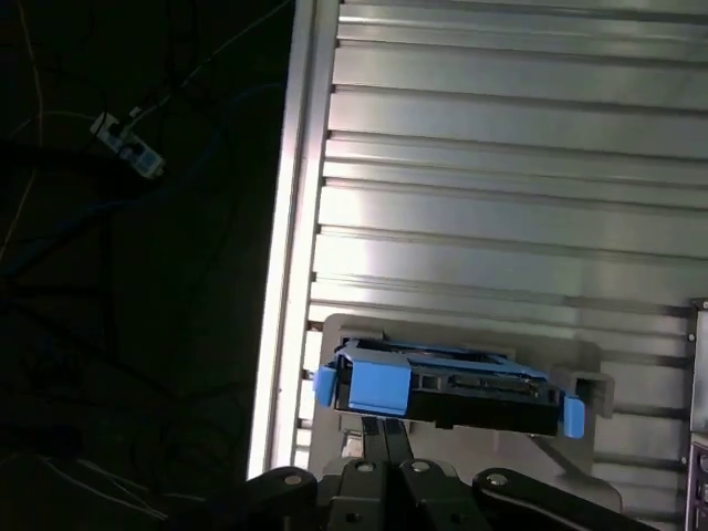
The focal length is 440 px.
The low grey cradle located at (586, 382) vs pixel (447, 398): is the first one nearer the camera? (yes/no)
No

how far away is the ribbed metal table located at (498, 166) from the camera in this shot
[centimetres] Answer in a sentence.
The ribbed metal table located at (498, 166) appears at a camera distance of 35.5 centimetres.

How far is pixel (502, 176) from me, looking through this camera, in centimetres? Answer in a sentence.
Measured from the camera, pixel (502, 176) is 35.4 centimetres away.

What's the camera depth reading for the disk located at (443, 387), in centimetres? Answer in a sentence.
The camera is separated from the disk located at (443, 387) by 19.7 centimetres.

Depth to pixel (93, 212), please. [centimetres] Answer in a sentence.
The z-distance from the camera to pixel (93, 212) is 121.7 centimetres.

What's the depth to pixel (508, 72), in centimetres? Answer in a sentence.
Judging by eye, pixel (508, 72) is 35.8 centimetres from the camera.

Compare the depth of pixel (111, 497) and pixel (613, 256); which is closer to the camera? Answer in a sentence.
Pixel (111, 497) and pixel (613, 256) differ in depth, and the closer of them is pixel (613, 256).

